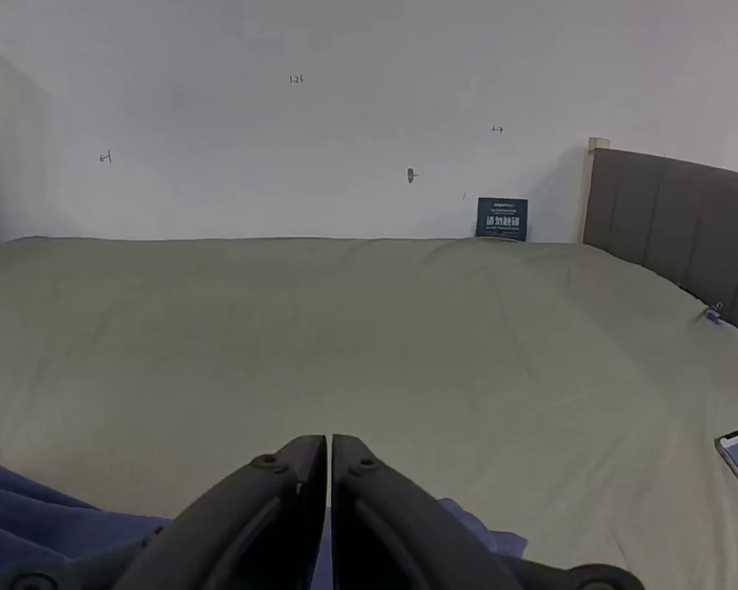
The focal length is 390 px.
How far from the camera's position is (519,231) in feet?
3.954

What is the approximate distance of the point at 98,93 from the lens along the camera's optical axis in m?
0.900

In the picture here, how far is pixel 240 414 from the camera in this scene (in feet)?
1.290

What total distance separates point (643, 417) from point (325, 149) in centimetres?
99.3

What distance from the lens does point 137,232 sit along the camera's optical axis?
3.582ft

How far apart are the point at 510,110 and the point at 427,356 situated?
0.908 m

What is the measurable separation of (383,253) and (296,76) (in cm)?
56.4

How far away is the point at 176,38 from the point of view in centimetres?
87.1

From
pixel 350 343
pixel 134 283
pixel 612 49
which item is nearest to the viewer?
pixel 350 343

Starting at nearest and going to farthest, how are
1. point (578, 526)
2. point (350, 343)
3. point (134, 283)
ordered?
point (578, 526)
point (350, 343)
point (134, 283)

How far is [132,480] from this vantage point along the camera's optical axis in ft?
0.943

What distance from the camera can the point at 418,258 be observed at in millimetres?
929

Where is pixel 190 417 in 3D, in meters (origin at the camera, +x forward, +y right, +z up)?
(0.379, -0.191, -0.137)

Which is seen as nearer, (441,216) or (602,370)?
(602,370)

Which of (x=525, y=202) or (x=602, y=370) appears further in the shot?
(x=525, y=202)

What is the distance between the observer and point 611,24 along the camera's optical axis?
944 millimetres

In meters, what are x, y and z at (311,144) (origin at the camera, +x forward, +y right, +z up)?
(1.048, -0.160, 0.432)

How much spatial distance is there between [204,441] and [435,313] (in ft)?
1.385

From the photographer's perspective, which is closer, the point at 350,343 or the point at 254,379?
the point at 254,379

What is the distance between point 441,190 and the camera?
1135mm

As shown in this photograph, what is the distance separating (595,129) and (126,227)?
5.244 feet

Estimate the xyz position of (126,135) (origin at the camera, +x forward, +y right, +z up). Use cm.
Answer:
(96.7, -74.4, 49.1)

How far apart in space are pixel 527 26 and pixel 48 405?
1.439 m
